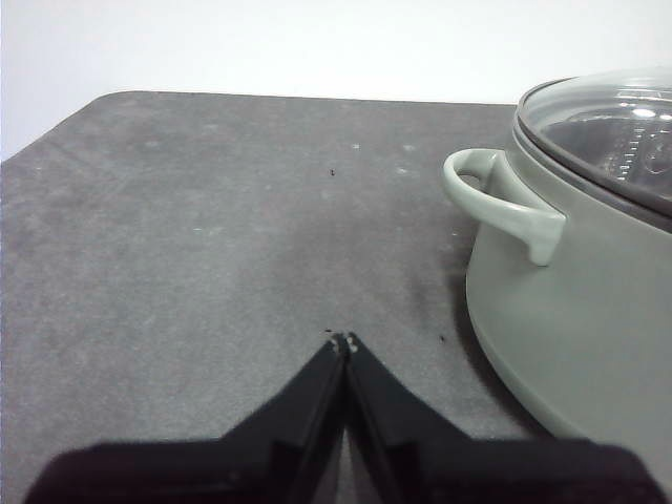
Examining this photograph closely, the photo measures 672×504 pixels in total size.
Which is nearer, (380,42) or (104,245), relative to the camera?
(104,245)

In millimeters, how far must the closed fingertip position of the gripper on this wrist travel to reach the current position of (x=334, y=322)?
182

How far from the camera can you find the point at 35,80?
719 millimetres

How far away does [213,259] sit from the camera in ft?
1.208

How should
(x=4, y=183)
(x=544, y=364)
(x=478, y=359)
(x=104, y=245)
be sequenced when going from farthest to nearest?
(x=4, y=183)
(x=104, y=245)
(x=478, y=359)
(x=544, y=364)

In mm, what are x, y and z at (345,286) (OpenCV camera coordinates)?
(2, 24, 347)

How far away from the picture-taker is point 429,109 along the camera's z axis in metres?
0.711

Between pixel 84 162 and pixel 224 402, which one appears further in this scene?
pixel 84 162

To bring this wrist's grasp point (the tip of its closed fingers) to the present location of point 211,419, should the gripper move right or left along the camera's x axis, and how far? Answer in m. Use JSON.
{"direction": "left", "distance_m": 0.068}

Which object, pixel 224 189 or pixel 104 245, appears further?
pixel 224 189

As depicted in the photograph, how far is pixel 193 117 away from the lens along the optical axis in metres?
0.647

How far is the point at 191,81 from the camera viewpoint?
0.729 meters

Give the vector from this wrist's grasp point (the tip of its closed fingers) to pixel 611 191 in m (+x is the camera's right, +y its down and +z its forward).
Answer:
(0.099, -0.050, 0.045)

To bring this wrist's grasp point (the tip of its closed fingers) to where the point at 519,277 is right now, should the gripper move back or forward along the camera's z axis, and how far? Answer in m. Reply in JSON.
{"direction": "forward", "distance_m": 0.093}

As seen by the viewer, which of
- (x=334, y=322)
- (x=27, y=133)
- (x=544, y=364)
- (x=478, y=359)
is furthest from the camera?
(x=27, y=133)

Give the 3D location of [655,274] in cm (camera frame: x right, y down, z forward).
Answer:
(10.9, 0.8, 16.8)

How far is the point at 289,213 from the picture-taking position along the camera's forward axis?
434mm

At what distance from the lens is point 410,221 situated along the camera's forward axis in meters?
0.429

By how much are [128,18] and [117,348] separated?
57.9 cm

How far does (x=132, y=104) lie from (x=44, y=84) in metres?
0.160

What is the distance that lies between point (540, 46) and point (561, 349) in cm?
64.5

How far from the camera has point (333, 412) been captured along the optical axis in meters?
0.104

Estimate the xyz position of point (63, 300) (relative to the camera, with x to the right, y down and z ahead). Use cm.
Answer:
(-18.8, 3.2, 32.1)

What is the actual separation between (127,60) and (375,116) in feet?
1.239

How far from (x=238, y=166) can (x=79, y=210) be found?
0.530ft

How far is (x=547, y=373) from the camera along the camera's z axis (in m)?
0.222

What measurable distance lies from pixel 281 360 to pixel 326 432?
19.3cm
